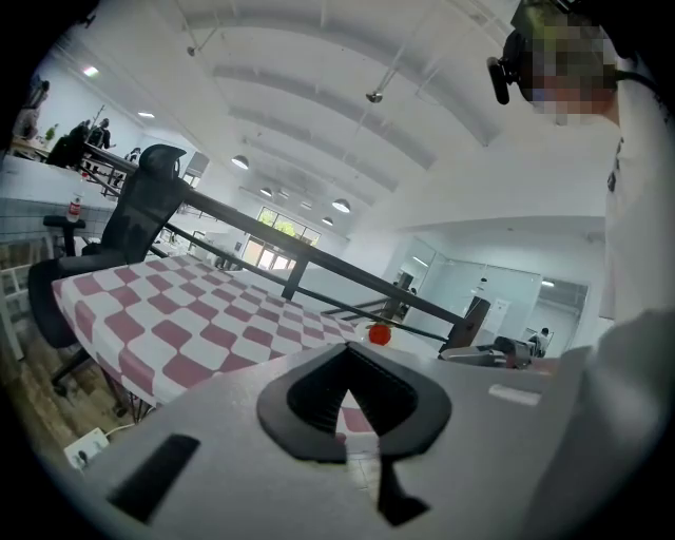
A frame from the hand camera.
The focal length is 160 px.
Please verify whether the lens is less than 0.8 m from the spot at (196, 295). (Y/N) Y
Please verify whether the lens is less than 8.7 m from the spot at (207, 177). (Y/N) Y
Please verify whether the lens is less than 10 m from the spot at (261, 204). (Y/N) Y
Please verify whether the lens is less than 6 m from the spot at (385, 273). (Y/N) Y
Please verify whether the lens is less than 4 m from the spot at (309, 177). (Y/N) N
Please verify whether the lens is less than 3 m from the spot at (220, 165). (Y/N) N
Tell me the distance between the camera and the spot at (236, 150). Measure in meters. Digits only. 4.57
